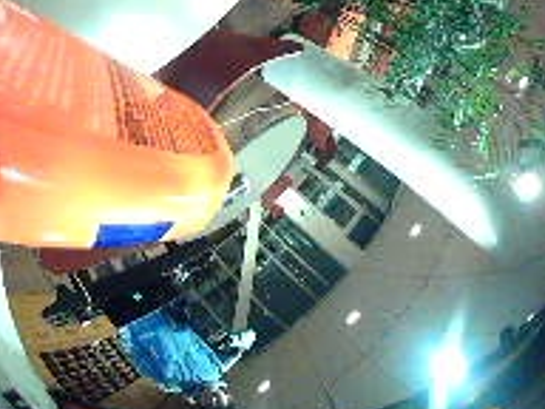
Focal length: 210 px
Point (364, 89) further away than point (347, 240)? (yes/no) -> No
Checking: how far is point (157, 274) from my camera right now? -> 114cm
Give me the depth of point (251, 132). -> 80cm
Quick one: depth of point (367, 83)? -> 134cm
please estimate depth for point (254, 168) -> 108cm
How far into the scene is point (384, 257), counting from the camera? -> 480cm
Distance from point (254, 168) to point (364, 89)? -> 100cm
